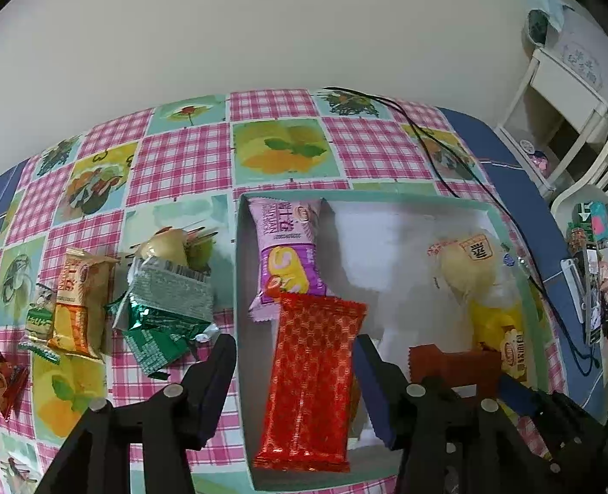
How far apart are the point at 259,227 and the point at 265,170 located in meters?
0.097

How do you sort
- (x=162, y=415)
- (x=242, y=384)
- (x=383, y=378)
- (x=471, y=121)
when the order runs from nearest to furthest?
(x=162, y=415) < (x=383, y=378) < (x=242, y=384) < (x=471, y=121)

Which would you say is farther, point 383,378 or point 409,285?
point 409,285

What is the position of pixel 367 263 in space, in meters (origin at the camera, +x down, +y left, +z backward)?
(0.014, -0.056, -0.227)

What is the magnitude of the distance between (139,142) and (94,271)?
20.3 cm

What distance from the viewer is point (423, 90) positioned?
407mm

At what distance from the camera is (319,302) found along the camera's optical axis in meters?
0.176

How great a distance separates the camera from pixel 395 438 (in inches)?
2.29

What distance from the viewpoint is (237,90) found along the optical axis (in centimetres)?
35.4

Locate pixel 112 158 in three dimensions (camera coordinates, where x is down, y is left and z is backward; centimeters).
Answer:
(-12.4, 24.7, -26.6)

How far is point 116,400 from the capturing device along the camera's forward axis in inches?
5.63

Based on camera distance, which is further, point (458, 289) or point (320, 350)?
point (458, 289)

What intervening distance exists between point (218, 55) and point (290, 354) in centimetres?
39.9

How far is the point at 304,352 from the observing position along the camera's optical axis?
0.155 metres

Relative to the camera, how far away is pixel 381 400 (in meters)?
0.073

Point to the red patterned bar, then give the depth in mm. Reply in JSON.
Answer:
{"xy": [310, 382], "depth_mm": 145}

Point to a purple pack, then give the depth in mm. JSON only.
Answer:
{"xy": [284, 252], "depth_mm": 182}

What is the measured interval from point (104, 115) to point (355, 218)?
42.3 cm

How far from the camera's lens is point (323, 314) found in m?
0.171
